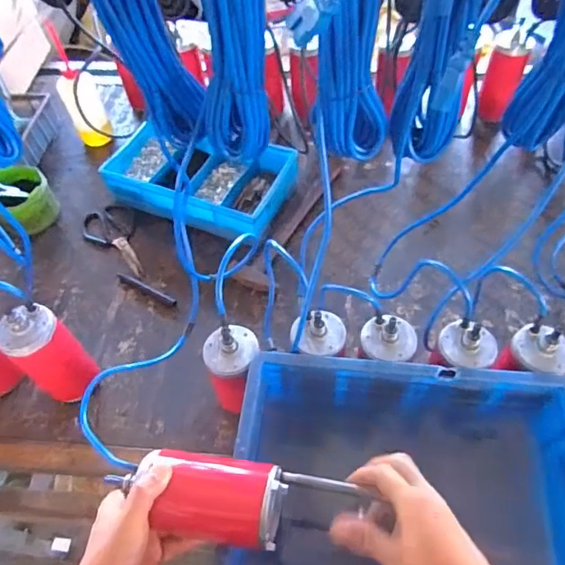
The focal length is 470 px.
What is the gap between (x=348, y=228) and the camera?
0.89 metres

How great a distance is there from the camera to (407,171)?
97.0 centimetres

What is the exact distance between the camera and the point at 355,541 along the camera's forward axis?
1.361 feet

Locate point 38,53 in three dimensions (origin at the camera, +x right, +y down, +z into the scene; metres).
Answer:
(-0.628, -0.588, 1.252)

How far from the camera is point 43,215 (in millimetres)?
926

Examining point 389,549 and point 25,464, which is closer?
point 389,549

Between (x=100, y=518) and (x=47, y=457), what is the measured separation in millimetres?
274

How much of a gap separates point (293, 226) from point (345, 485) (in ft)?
1.76

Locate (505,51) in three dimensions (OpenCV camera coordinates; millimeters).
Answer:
(446, -461, 946)

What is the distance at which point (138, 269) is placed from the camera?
2.860 feet

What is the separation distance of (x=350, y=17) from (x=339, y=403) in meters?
0.48

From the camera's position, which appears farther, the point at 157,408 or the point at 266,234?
the point at 266,234

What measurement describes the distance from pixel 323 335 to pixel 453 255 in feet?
1.41

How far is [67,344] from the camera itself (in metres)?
0.68

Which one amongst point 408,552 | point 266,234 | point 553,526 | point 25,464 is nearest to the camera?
point 408,552

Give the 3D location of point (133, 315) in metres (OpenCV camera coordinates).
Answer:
(-0.255, 0.057, 0.816)

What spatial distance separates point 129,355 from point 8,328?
0.21m

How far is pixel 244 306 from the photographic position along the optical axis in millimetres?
824

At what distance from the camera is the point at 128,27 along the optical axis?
1.506 ft

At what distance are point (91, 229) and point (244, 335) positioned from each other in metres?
0.48

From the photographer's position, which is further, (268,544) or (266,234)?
(266,234)

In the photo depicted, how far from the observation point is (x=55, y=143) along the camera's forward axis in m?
1.09

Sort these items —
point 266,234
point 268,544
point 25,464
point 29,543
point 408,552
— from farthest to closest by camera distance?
point 29,543 > point 266,234 > point 25,464 > point 268,544 > point 408,552
